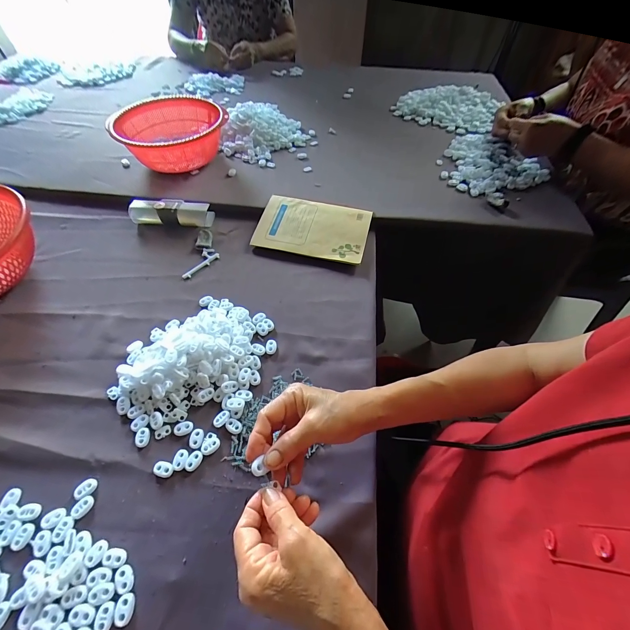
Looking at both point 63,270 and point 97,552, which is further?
point 63,270

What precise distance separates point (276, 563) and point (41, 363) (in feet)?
1.444

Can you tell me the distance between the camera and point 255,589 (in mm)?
202

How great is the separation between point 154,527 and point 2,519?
0.538 feet

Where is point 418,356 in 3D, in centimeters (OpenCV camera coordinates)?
(35.3, 14.0, 101.5)

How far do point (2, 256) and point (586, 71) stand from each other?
131.1 centimetres

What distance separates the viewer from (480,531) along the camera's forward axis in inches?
10.55

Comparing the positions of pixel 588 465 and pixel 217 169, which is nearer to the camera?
pixel 588 465

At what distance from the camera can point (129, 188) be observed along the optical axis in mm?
672

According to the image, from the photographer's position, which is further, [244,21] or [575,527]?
[244,21]

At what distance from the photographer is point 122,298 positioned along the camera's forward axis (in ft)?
1.632

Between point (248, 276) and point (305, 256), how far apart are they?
0.110m

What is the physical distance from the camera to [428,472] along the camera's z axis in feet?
1.196

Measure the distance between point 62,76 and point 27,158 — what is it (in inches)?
23.56

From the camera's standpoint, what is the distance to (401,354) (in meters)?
1.035

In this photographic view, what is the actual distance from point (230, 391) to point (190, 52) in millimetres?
1354

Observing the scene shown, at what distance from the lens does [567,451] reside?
22.8 centimetres

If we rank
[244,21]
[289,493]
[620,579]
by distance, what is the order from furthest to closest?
[244,21] → [289,493] → [620,579]

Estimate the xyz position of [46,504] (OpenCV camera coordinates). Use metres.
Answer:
(-0.295, 0.209, 0.328)

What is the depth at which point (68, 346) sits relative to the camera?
448 millimetres

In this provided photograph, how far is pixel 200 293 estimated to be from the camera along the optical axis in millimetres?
501

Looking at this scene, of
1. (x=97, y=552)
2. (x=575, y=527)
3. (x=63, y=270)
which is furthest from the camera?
(x=63, y=270)

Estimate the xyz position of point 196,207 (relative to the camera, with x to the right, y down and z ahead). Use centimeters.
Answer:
(-23.5, -21.4, 59.0)
